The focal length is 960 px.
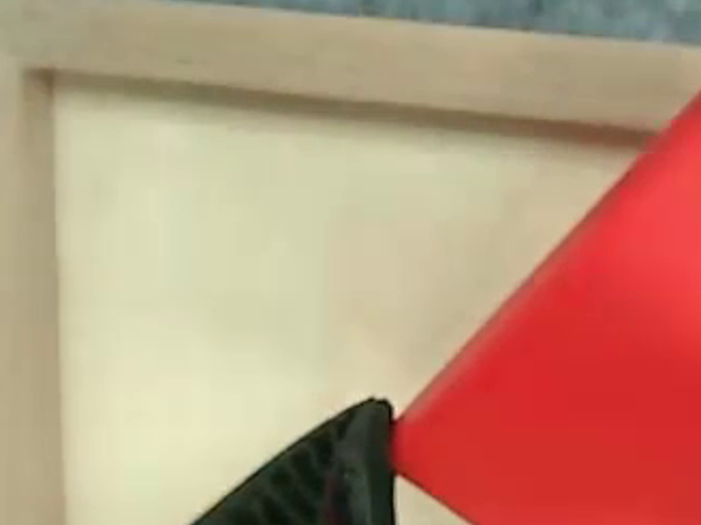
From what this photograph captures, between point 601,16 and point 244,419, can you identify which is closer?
point 601,16

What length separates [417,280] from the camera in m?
0.128

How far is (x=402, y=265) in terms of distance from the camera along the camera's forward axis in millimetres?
129

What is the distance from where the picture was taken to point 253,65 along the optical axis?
12.6 cm

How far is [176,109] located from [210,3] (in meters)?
0.015

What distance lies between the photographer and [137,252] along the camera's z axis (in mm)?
138

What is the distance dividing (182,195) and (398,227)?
2.9 cm

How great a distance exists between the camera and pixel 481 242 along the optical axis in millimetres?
124

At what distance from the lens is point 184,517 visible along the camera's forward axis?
0.478ft

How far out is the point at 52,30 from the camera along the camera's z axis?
129mm

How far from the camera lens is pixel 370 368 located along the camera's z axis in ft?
0.439

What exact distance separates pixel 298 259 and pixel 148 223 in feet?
0.069

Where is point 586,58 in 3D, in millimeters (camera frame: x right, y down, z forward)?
(28, -25, 113)

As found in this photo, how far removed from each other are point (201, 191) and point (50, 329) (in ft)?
0.104

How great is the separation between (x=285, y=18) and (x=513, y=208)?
3.7cm

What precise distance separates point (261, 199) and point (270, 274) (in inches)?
0.42

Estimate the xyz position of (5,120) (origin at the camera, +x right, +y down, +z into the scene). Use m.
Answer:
(-0.044, -0.019, 0.134)

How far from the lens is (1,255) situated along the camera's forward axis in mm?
141

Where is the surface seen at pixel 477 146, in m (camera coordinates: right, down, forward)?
(0.016, -0.015, 0.124)
